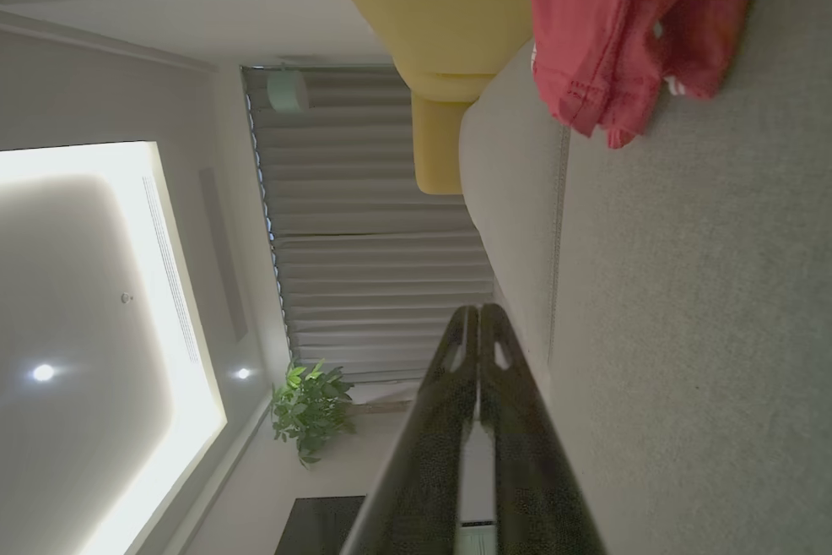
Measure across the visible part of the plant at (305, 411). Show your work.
True span ≈ 69.8 cm
Endpoints: (275, 437), (342, 381)
Apparent span = √((342 − 275)² + (437 − 381)²) = 87 px
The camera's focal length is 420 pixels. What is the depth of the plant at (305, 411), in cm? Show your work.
Depth = focal length × true span / apparent span = 420 × 69.8 / 87 = 337.0 cm
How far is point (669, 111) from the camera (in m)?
0.20
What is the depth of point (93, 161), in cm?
203.8
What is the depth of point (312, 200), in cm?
365.8
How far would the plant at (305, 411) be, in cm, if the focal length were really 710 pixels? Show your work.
Depth = focal length × true span / apparent span = 710 × 69.8 / 87 = 569.6 cm
